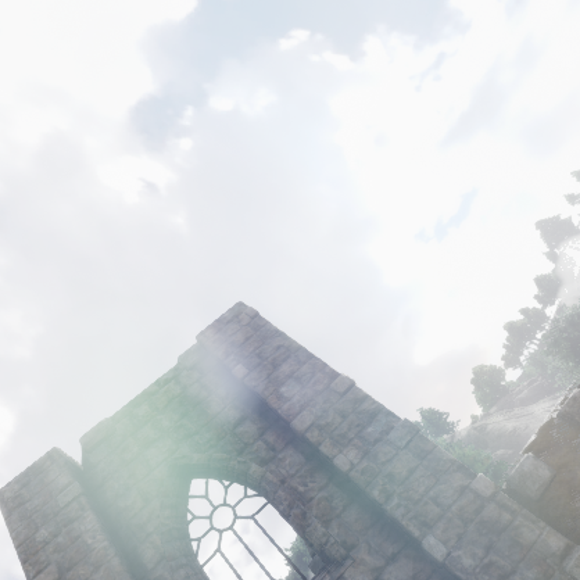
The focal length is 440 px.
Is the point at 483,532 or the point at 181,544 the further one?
the point at 181,544

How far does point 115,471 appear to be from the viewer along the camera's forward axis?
769 centimetres

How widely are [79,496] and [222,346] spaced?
372 centimetres

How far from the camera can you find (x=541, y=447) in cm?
678

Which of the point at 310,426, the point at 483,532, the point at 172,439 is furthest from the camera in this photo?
the point at 172,439

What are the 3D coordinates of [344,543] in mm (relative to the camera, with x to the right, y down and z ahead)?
(788, 3762, 6229)

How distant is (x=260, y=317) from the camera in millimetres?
9287

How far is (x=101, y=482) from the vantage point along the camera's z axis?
758 centimetres

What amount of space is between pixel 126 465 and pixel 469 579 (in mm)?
5779

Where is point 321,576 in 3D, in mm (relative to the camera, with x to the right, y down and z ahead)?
(437, 4181, 6061)

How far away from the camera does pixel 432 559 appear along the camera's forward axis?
19.1 feet

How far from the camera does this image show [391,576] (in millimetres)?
5842

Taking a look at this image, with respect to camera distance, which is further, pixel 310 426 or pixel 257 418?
pixel 257 418

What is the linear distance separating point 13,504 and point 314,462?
539 centimetres

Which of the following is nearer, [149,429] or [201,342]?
[149,429]

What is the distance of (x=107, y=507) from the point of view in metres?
7.22

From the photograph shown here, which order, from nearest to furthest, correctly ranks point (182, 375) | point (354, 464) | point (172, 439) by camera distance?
point (354, 464) → point (172, 439) → point (182, 375)

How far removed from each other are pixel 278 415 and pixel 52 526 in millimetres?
4220

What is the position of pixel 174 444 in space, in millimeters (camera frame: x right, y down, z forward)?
(-2167, 2922, 7848)

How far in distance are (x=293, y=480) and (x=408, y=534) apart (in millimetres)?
1900

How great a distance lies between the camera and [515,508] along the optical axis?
5961 millimetres

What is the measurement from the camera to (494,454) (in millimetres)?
64259

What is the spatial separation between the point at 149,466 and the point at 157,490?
509mm
